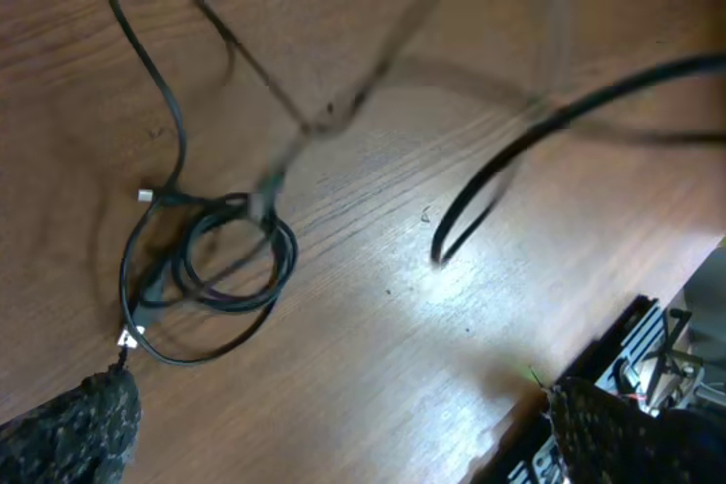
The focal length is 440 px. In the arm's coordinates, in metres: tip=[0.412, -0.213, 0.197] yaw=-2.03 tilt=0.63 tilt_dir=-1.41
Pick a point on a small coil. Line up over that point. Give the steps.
Small coil: pixel (210, 269)
Going straight down, the gripper lands at: (182, 265)
Gap right in the image ≈ 0.018 m
Gap up in the image ≈ -0.005 m
Image right, in the arm's axes = (cos(yaw), sin(yaw)) = (cos(-2.03), sin(-2.03)) = (-0.443, -0.896)
Image up, in the arm's axes = (-sin(yaw), cos(yaw)) = (0.896, -0.443)
Move = gap right × image right + gap up × image up = 0.018 × (-0.443, -0.896) + (-0.005) × (0.896, -0.443) = (-0.012, -0.014) m
Goal = tip + move = (0.412, -0.213) + (-0.012, -0.014) = (0.400, -0.227) m
Length of the move = √((-0.012)² + (-0.014)²) = 0.018 m
Lined up already (within 0.02 m)? 0.018 < 0.02, so yes
